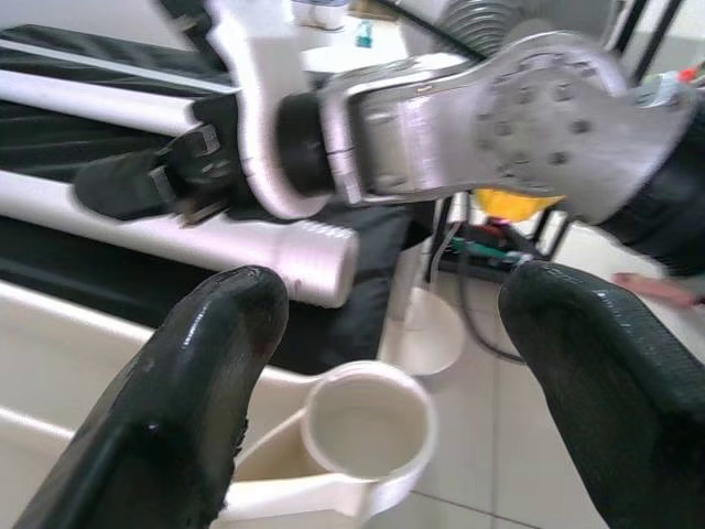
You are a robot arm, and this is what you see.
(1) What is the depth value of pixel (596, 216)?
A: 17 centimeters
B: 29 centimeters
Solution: A
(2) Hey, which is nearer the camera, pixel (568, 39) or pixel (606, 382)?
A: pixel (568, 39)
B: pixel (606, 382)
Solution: B
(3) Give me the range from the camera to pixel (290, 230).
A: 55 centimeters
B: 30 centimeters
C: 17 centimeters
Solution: B
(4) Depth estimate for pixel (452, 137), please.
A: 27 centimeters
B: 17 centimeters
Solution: B
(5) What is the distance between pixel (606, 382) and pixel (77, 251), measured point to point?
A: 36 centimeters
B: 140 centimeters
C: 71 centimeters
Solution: A
